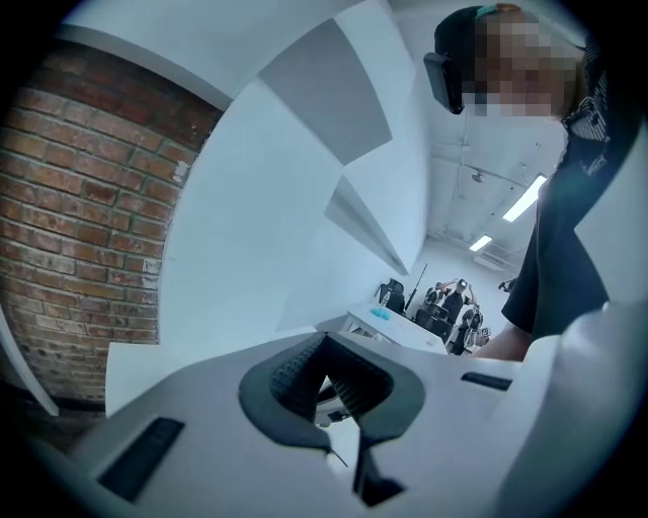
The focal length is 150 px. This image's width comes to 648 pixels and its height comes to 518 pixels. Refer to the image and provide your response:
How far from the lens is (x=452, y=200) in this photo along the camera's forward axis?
8.457 ft

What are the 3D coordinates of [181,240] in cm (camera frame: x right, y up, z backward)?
(-30.6, 4.1, -25.9)

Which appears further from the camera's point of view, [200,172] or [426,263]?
[426,263]

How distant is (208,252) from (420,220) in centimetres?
305.5

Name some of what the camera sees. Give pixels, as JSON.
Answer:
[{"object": "brick wall", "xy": [81, 201]}]

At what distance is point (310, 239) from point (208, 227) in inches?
13.08

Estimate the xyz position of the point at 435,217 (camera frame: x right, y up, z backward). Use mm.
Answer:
(2940, 1114, -3414)

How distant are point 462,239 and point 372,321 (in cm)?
454.8

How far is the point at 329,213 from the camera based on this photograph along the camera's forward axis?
34.52 inches

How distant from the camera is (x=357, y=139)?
1.364 feet

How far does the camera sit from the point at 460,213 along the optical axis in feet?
9.23

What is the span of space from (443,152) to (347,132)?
91.33 inches

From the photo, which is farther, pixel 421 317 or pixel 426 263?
pixel 426 263

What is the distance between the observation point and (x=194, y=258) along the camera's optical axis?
0.961ft

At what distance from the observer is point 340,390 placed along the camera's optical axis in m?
0.09

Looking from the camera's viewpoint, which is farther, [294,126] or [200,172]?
[294,126]

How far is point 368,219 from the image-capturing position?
3.470 feet

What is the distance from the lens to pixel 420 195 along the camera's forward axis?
1.89 meters
